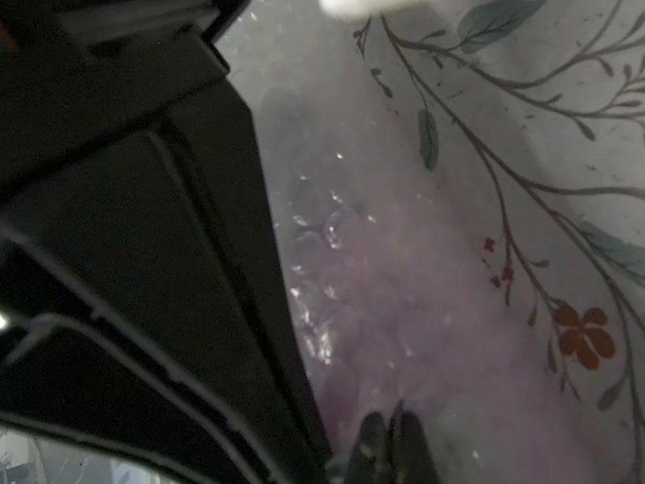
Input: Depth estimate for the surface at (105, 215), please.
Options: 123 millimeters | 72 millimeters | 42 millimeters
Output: 72 millimeters
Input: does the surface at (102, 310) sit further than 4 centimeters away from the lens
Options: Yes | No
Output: Yes
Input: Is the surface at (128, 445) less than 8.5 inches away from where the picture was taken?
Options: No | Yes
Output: Yes
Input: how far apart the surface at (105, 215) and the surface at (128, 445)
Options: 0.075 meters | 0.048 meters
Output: 0.048 meters
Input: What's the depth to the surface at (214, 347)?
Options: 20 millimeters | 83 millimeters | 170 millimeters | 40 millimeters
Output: 83 millimeters
